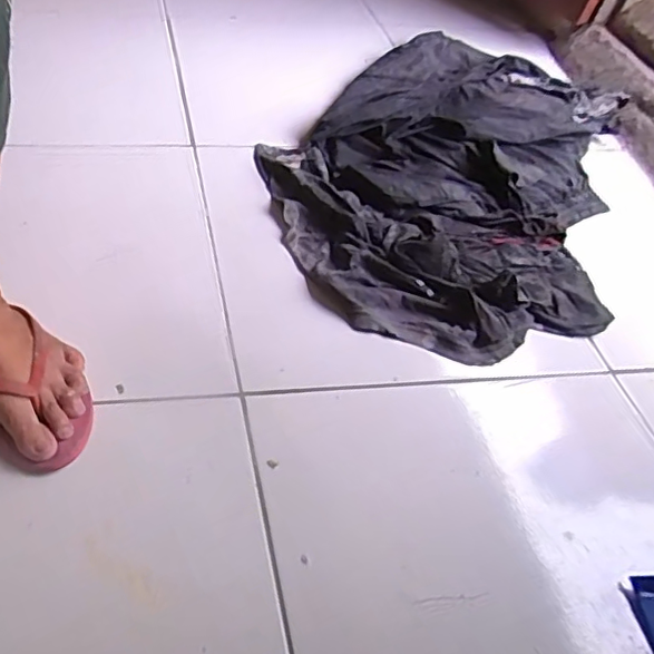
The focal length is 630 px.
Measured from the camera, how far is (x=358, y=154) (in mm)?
848

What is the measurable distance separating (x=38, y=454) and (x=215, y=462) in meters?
0.149

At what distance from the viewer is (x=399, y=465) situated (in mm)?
586

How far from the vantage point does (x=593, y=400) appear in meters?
0.717

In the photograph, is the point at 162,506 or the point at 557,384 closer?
the point at 162,506

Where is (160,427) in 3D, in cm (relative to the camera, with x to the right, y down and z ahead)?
(-15.1, 9.0, 54.9)

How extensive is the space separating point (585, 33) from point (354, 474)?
924mm

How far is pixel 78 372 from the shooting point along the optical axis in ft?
1.760

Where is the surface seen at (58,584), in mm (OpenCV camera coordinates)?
(-200, 191, 446)

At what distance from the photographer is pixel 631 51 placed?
1.085 m

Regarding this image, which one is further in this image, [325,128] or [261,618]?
[325,128]

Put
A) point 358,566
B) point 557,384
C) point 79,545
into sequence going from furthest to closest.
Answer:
point 557,384
point 358,566
point 79,545

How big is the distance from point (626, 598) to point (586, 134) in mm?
666

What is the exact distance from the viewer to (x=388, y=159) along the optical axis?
84.1 cm

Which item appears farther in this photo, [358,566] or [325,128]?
[325,128]

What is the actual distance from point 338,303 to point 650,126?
60.2 cm

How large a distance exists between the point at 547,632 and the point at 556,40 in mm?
1007

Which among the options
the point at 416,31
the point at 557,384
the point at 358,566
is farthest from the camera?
the point at 416,31

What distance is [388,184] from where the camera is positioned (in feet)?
2.557

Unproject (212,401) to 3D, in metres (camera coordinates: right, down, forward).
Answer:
(-0.110, 0.070, 0.581)

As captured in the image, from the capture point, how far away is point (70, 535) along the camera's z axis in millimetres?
467

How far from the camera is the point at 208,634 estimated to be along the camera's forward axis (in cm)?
45.7

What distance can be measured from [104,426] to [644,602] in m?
0.455
